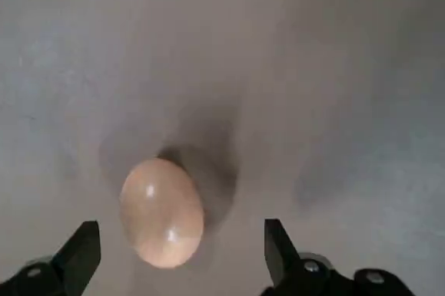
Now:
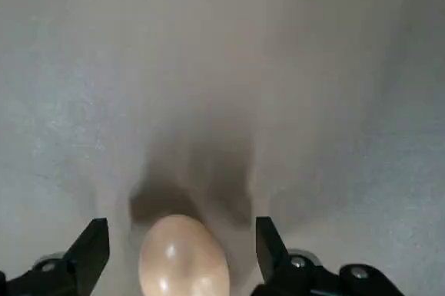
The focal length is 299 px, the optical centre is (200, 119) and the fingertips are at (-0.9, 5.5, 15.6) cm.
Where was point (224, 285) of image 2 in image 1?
[198, 227]
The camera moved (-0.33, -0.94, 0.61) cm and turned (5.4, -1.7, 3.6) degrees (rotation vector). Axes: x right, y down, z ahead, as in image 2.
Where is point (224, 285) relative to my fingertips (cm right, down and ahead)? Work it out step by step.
Same point in image 1: (198, 227)
Lens distortion: small
Corrected for the turn = (198, 227) rotated by (-5.4, 1.7, -3.6) degrees = (215, 260)
Parallax in y = 260 - 285 = -25 px
Pixels from centre = 260 - 119 = 141 px
Depth = (focal length × move down - pixels from centre × move ahead) / parallax = (299 × (-0.94) - 141 × 0.61) / (-25) = (-281.06 - 86.01) / (-25) = -367.07 / (-25) = 14.7 cm
Right of the camera = (x - centre x) × depth / focal length = (224 - 200) × 14.7 / 299 = 1.2 cm
Down from the camera = (y - centre y) × depth / focal length = (285 - 119) × 14.7 / 299 = 8.2 cm
From the fingertips = (right, down, depth) - fingertips = (1.2, 8.2, 14.7) - (-0.9, 5.5, 15.6) = (2.1, 2.7, -0.9) cm
Between the fingers? no
